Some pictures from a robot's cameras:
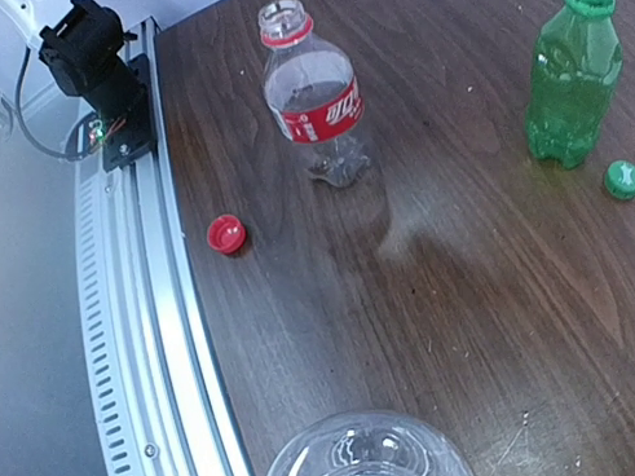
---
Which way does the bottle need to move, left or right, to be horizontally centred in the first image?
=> left
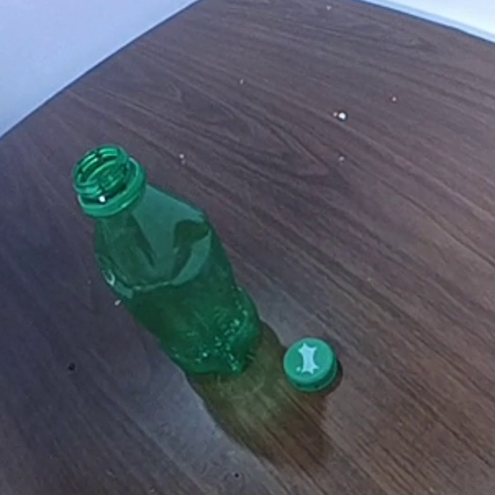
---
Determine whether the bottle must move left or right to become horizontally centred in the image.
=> right
